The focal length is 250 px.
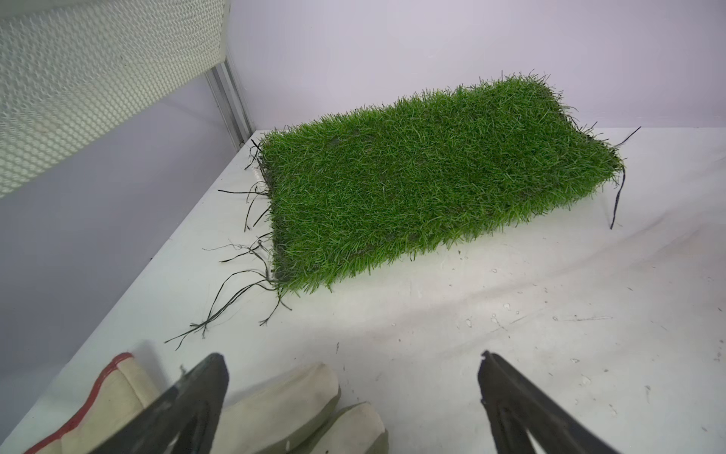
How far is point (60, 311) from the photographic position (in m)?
0.209

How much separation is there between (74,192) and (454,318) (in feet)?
1.127

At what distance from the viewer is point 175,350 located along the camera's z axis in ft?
0.631

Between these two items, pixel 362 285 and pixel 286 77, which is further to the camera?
pixel 286 77

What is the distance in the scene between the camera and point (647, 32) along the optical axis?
0.310 meters

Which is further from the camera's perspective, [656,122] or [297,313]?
[656,122]

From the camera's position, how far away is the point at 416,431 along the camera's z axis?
0.146 meters

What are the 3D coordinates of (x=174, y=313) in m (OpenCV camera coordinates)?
(-0.157, 0.071, 0.215)

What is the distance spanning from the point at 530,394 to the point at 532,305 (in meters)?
0.140

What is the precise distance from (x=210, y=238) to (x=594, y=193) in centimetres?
41.0

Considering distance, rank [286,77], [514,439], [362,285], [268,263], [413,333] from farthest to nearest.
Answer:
[286,77] > [268,263] > [362,285] > [413,333] > [514,439]

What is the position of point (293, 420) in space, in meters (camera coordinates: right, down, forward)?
(-0.035, 0.097, 0.134)

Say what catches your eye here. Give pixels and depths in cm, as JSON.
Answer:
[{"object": "beige glove", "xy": [275, 405], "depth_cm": 13.9}, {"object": "green grass mat", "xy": [413, 184], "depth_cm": 24.8}]

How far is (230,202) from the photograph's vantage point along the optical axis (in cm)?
31.5

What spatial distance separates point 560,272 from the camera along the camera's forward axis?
20.7cm

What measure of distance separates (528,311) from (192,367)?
247 mm

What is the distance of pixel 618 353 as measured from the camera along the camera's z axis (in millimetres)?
164

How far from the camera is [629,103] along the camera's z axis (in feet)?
1.173
